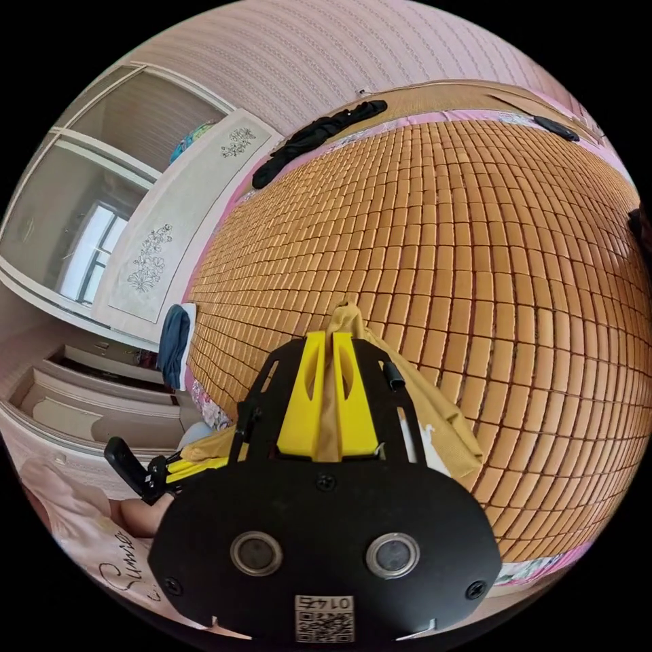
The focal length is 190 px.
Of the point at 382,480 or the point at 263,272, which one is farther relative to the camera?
the point at 263,272

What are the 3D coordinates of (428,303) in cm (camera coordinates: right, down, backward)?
(12.0, -3.2, -20.2)

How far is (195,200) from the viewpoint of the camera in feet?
2.787

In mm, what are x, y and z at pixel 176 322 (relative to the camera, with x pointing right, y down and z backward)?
(-512, -33, -548)

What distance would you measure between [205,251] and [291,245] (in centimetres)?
84.3

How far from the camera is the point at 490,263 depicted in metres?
0.167

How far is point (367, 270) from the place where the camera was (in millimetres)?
269

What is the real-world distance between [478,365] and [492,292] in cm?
8.3

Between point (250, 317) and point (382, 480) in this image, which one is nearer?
point (382, 480)

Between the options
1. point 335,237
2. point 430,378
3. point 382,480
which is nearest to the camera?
point 382,480

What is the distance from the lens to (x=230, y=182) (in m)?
0.977

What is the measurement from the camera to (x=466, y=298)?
0.177 meters

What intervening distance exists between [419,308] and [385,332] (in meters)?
0.050

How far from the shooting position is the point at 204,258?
884 millimetres

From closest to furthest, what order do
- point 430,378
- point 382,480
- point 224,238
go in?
1. point 382,480
2. point 430,378
3. point 224,238

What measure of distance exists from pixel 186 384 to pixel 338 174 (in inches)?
32.24

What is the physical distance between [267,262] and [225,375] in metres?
0.282

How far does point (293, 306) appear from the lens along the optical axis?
1.074 ft

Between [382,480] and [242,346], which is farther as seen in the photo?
[242,346]

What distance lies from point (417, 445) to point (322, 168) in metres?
0.679

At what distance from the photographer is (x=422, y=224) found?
233mm

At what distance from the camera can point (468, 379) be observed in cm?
15.3

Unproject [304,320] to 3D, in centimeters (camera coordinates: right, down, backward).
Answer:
(-3.2, -1.7, -30.2)
